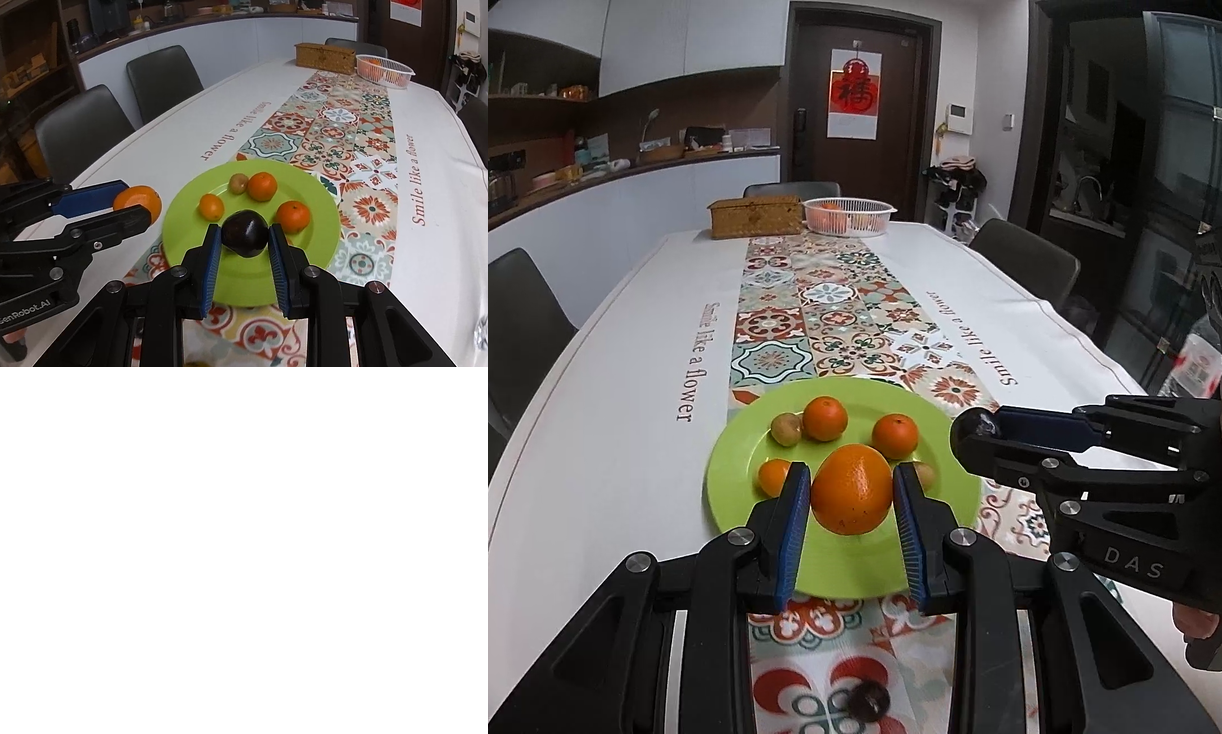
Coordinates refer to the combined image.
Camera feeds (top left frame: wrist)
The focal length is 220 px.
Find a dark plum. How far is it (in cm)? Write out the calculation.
Location: (245, 234)
Edge pixels: (232, 252), (257, 213)
Apparent size = √((257 − 232)² + (252 − 213)²) = 46 px
Actual size ≈ 2.6 cm
Depth = focal length × actual size / apparent size = 220 × 2.6 / 46 = 12.4 cm
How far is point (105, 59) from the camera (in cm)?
73.8
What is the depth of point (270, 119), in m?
0.49
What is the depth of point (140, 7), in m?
1.08
